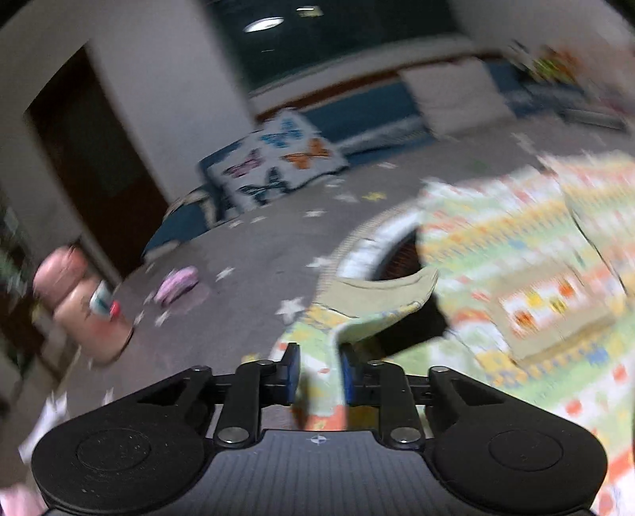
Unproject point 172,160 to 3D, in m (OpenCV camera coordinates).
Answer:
(-1.020, -0.820, 1.741)

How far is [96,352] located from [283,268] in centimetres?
27.4

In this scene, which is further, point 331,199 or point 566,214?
point 331,199

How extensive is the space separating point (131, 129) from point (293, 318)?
7.010 feet

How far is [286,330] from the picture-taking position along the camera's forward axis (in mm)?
236

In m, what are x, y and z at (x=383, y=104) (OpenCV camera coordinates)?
(0.384, -1.063, 1.548)

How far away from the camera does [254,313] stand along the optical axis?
269 millimetres

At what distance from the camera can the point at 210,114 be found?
1.61 m

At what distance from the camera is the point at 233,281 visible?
1.090 feet

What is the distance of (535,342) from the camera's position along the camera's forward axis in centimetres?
13.8

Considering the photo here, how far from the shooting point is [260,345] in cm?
23.3

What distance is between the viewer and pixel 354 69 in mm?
1947

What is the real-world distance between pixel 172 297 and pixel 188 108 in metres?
1.79

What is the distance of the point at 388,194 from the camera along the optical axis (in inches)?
14.01

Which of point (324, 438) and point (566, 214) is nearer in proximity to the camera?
point (324, 438)

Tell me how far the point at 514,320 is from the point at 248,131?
6.422 feet

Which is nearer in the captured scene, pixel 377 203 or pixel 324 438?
pixel 324 438

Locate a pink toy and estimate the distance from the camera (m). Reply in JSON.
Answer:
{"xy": [177, 286], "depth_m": 0.357}
